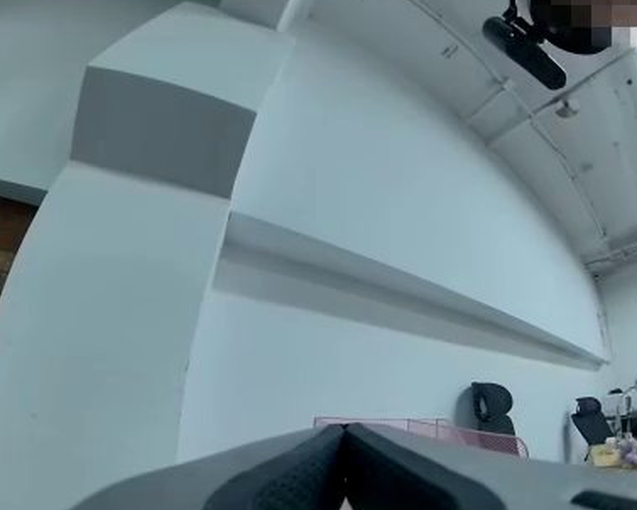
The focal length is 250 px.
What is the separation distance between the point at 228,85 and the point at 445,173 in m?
1.132

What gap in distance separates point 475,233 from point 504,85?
4.189ft

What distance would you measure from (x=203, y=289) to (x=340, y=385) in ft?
1.625

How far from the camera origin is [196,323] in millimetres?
450

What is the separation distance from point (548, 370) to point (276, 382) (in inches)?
83.17

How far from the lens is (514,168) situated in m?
2.084

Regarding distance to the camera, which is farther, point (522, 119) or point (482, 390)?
point (522, 119)

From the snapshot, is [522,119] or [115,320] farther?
[522,119]

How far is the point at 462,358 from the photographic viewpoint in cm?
98.7

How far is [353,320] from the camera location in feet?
2.706

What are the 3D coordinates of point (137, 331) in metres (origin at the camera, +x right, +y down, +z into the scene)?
(-0.330, 0.127, 0.399)

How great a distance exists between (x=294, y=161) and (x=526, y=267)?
62.33 inches

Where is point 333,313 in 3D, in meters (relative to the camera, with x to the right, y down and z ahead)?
(0.048, 0.187, 0.802)

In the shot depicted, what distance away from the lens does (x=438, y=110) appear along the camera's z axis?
5.482 ft

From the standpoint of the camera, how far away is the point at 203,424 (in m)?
0.512

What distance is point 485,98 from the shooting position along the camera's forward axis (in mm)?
1644

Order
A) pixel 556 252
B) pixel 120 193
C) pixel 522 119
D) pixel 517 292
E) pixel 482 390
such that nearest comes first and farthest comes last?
pixel 120 193, pixel 482 390, pixel 517 292, pixel 522 119, pixel 556 252

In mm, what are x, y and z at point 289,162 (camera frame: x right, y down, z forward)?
(-88, -282, 777)

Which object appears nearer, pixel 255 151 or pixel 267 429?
pixel 267 429

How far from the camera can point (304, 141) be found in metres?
0.857

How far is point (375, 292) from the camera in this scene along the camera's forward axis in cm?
91.6

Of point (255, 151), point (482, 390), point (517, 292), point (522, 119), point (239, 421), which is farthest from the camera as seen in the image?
point (522, 119)

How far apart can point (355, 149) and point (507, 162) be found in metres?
2.037
